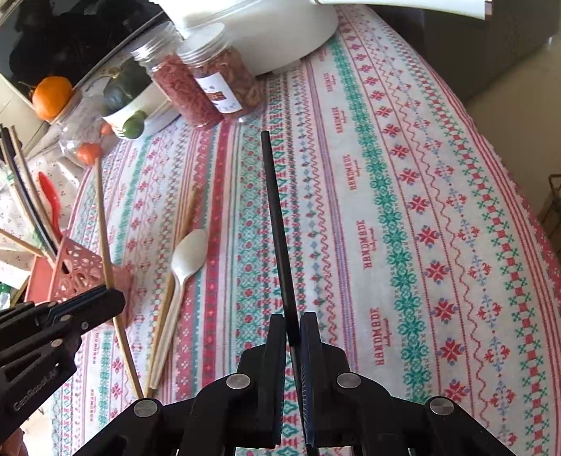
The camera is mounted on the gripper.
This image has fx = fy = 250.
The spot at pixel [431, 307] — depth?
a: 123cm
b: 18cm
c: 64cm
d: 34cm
b

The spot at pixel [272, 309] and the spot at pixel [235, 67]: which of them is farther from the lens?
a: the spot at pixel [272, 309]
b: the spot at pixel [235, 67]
b

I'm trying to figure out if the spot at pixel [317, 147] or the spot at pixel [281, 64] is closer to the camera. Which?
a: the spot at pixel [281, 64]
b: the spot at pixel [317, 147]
b

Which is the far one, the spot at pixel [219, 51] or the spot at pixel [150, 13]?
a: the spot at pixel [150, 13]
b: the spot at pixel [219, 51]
a

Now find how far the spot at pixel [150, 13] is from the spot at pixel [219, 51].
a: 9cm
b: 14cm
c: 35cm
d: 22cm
c

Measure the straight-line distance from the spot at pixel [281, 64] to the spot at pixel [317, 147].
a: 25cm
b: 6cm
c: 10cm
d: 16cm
d

